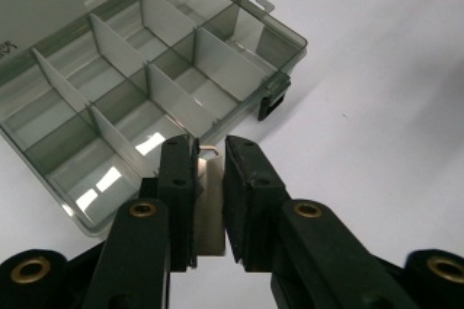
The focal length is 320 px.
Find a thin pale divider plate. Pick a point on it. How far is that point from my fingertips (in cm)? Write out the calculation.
Where the fingertips would meet: at (215, 169), depth ≈ 11.2 cm
Thin pale divider plate: at (213, 213), depth ≈ 9.4 cm
Ahead = object depth - fingertip depth = 9.4 - 11.2 = -1.8 cm
Right of the fingertips ≈ -0.2 cm
Down from the fingertips ≈ 1.3 cm
Distance = √(ahead² + right² + down²) = √((-1.8)² + (-0.2)² + 1.3²) = 2.2 cm
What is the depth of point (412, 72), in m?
0.274
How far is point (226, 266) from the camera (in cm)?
19.9
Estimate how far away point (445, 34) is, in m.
0.295
